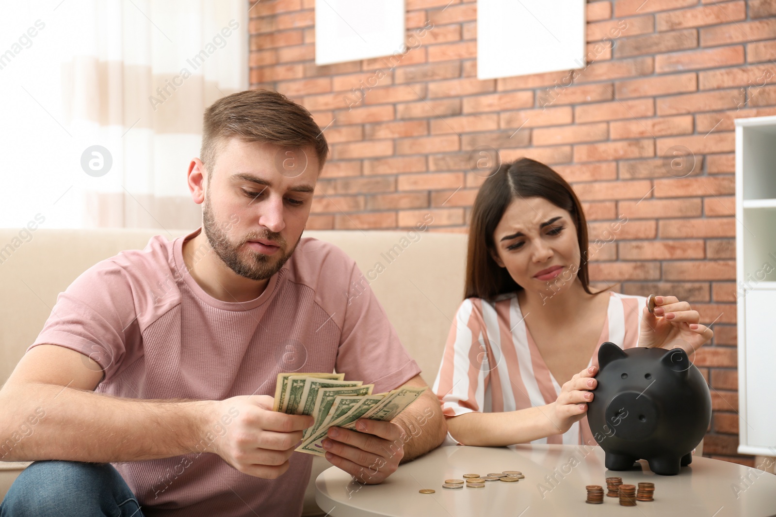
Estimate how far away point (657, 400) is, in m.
1.280
